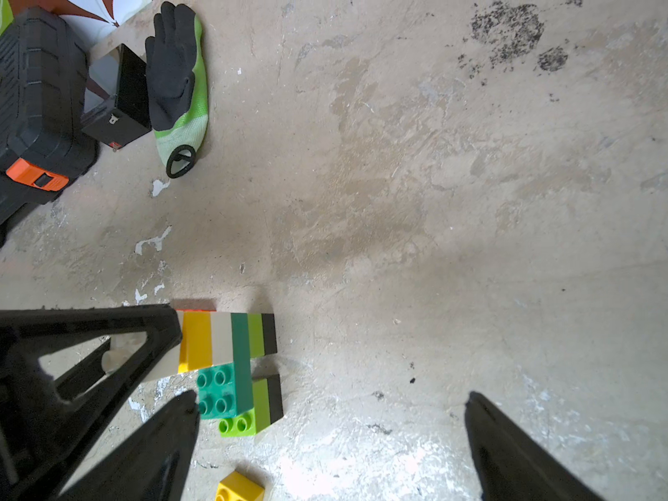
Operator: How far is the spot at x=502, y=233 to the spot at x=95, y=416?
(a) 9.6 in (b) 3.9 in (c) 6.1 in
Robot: (a) 9.6 in
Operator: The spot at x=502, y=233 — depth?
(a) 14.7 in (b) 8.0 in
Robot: (b) 8.0 in
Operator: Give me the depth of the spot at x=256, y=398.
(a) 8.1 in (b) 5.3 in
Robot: (a) 8.1 in
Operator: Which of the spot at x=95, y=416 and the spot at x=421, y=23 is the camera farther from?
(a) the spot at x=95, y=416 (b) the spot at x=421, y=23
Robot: (b) the spot at x=421, y=23
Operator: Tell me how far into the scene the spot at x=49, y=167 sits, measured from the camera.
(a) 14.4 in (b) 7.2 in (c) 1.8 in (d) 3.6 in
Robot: (a) 14.4 in
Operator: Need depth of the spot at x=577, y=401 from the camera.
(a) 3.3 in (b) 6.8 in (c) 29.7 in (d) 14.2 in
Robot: (b) 6.8 in
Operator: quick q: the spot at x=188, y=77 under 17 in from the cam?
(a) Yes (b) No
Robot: (a) Yes
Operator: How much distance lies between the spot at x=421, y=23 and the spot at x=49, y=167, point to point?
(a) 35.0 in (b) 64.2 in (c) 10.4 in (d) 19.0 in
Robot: (d) 19.0 in
